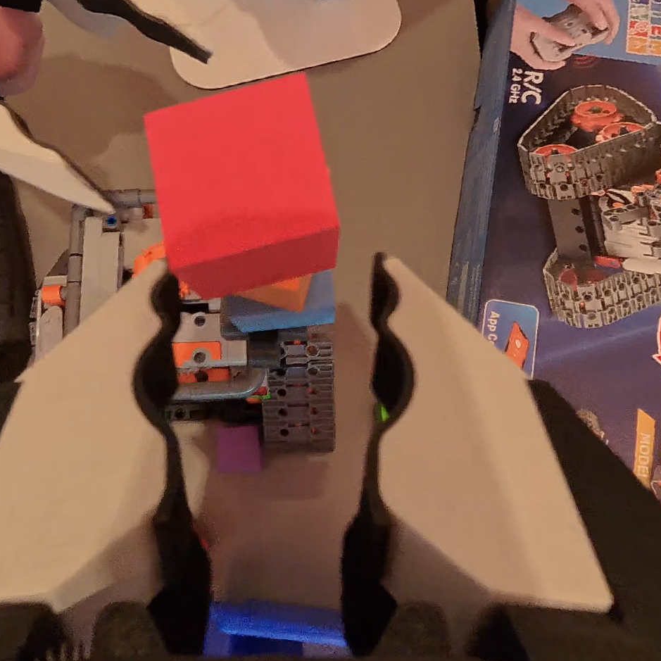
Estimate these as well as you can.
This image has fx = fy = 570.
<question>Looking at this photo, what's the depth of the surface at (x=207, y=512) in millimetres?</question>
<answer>Roughly 331 millimetres.</answer>
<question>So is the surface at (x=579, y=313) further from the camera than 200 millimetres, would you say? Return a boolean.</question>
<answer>true</answer>
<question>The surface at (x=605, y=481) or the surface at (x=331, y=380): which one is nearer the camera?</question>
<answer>The surface at (x=605, y=481) is closest.</answer>
